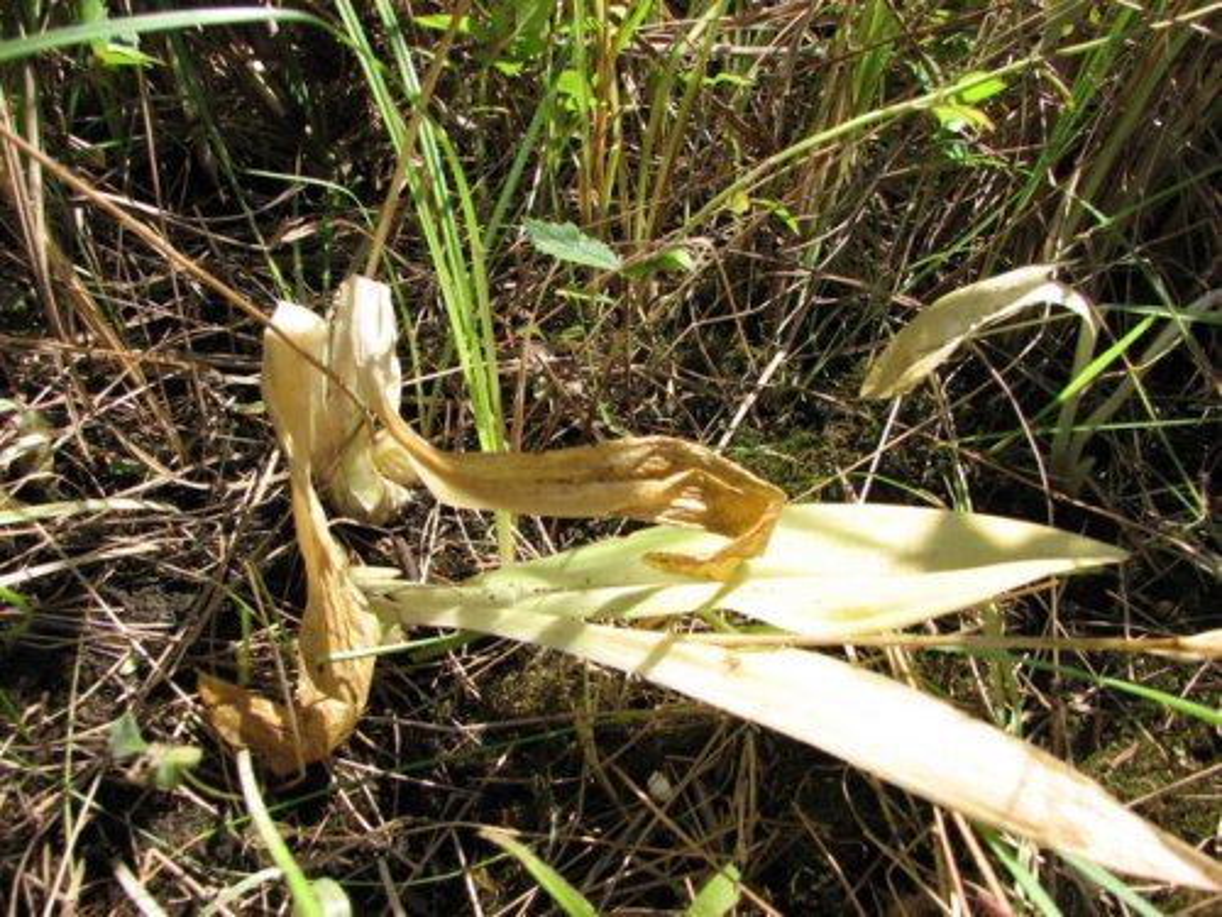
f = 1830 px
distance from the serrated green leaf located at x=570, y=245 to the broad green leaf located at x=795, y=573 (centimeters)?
Somewhere around 10.1 cm.
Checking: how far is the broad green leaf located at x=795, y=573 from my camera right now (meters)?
That's 0.457 m.
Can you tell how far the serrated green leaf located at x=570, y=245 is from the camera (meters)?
It's about 0.467 m away.
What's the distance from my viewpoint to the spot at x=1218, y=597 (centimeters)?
The camera is 51.1 cm from the spot at x=1218, y=597.
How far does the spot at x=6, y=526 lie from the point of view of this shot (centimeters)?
About 49.0 cm from the camera.
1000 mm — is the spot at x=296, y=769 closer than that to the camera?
Yes
